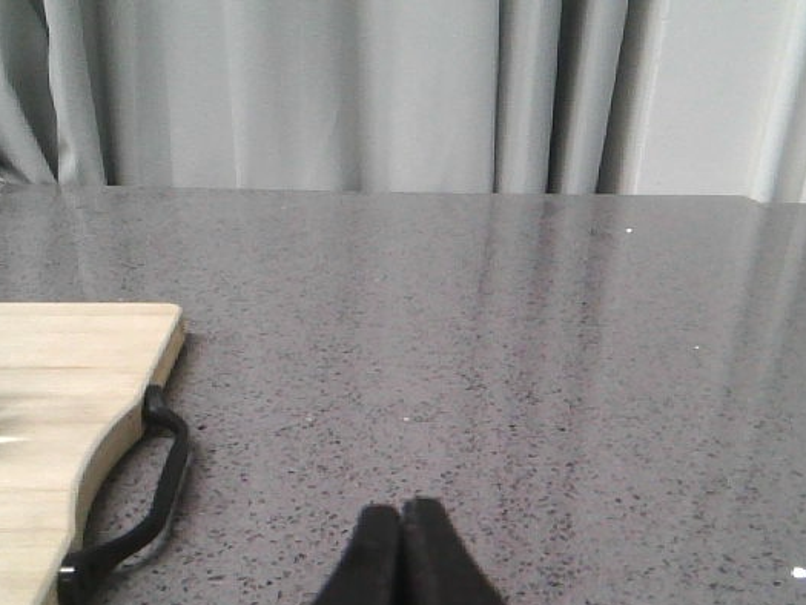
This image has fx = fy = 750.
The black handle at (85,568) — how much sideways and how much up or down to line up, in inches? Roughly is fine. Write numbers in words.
three inches to the left / two inches down

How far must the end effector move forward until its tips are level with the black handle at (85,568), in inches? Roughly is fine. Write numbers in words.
three inches

